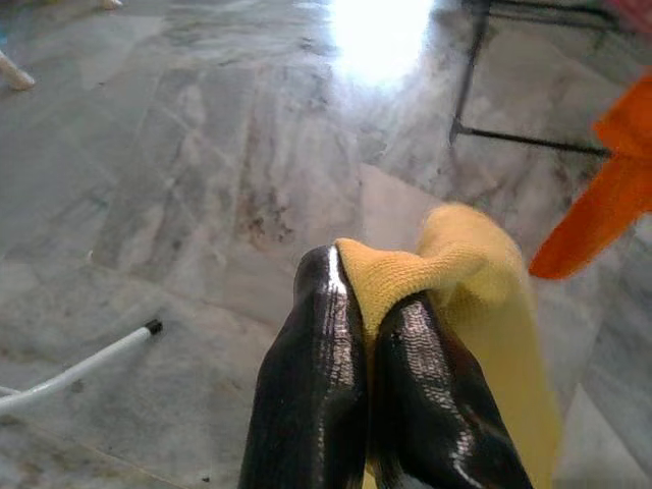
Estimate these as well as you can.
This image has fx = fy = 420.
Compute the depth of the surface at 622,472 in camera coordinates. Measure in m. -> 0.702 metres.
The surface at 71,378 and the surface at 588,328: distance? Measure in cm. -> 97.5 centimetres.
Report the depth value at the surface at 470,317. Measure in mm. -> 96 millimetres.
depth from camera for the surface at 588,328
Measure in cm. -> 84.5 centimetres.
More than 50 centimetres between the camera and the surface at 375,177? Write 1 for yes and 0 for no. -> 1
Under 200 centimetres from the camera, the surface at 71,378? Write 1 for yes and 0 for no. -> 1
